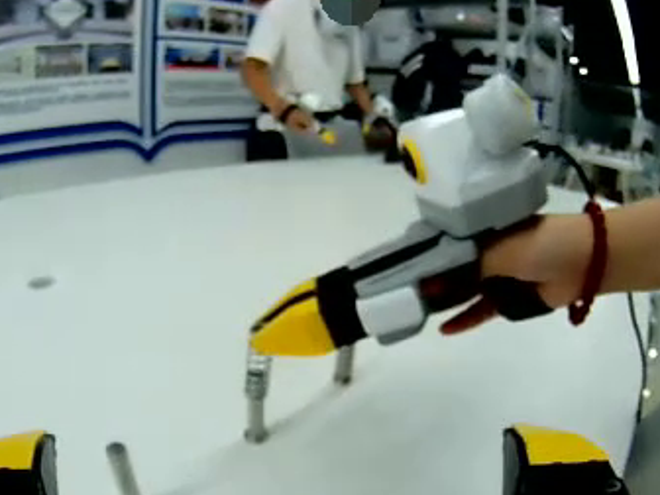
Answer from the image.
**Estimate depth: the point at (562, 291).
[A] 0.45 m
[B] 0.21 m**
B

**Camera distance of the point at (165, 12)?
[A] 4.14 m
[B] 1.97 m
[C] 0.45 m
[D] 0.94 m**
B

**Between the point at (382, 162) and the point at (154, 42), which is nearer the lens?
[A] the point at (154, 42)
[B] the point at (382, 162)**
B

**Give the 3D distance separating the point at (165, 77) and the point at (607, 354).
[A] 13.74 m
[B] 2.39 m
[C] 4.28 m
[D] 7.67 m**
B

